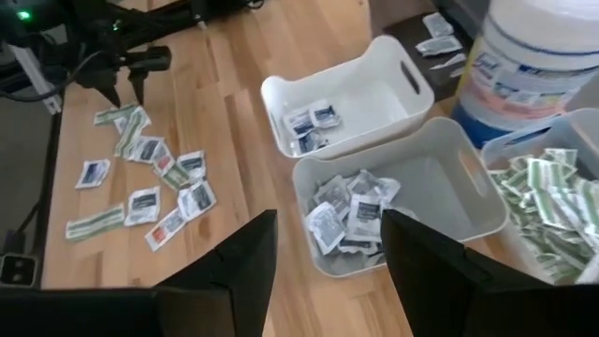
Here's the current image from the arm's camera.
Turn the photo upside down with a half-turn. Is the white packet @ <144, 197> then to the left or right of the white sachet @ <323, 223>?
right

In a horizontally flipped copy of this photo, which side of the white packet @ <144, 197> would the white sachet @ <323, 223> be on: left or right?
left

